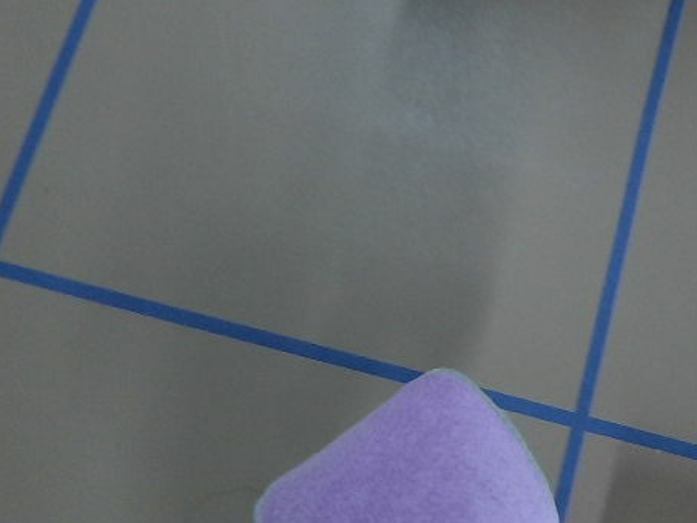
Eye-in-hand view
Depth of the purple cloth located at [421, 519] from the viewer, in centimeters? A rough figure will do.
Roughly 21 cm.
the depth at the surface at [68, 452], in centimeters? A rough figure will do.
Roughly 46 cm.
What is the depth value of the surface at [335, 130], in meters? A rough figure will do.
Roughly 0.50 m.
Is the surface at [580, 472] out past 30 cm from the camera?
Yes.
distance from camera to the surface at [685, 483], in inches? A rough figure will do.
Roughly 18 in.
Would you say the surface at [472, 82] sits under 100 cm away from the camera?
Yes.
